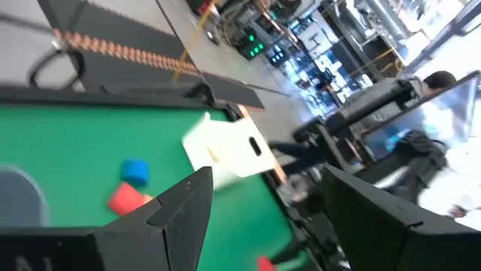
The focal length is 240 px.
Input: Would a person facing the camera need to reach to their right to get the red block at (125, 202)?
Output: Yes
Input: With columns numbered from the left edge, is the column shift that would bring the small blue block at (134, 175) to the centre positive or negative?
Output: Positive
